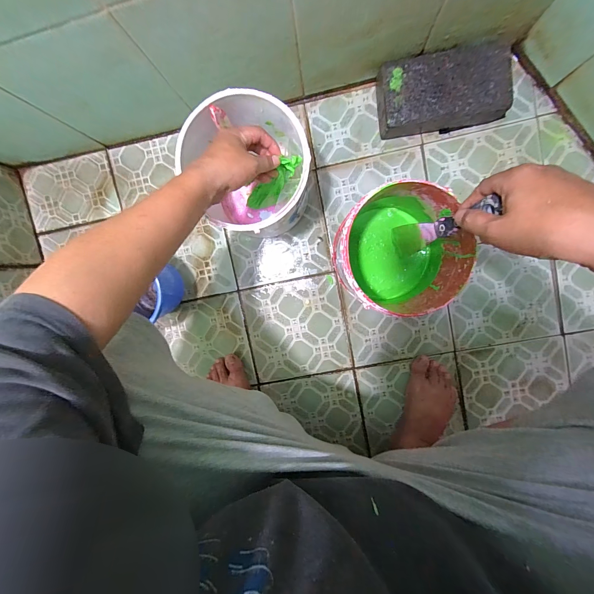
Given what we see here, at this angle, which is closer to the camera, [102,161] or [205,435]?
[205,435]

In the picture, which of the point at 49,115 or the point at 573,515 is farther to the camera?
the point at 49,115

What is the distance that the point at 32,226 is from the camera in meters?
0.635

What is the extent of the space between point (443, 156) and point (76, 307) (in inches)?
24.86

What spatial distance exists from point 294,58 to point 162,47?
19.0 centimetres

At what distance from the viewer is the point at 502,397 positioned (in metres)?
0.598

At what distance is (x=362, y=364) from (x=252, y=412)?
0.989ft

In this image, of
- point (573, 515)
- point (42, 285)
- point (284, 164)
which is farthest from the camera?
point (284, 164)

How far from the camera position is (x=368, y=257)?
565 millimetres

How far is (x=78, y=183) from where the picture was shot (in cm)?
61.7

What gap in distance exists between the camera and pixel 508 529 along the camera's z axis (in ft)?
0.848

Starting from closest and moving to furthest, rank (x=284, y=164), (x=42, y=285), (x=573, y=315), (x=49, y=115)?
(x=42, y=285) < (x=284, y=164) < (x=49, y=115) < (x=573, y=315)

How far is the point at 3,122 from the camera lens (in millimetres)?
501

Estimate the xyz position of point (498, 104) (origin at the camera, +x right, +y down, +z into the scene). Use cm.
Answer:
(34.0, -32.6, 49.8)

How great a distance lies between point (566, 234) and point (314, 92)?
1.651ft

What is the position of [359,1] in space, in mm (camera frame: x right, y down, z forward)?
(82, -385, 385)

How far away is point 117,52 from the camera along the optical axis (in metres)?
0.391

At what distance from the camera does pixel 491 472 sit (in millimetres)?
293

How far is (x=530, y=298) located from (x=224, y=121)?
0.637 meters

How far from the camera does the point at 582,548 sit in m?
0.227

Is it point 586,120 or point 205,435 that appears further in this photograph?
point 586,120

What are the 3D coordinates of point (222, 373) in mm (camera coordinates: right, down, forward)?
(-157, 161, 621)
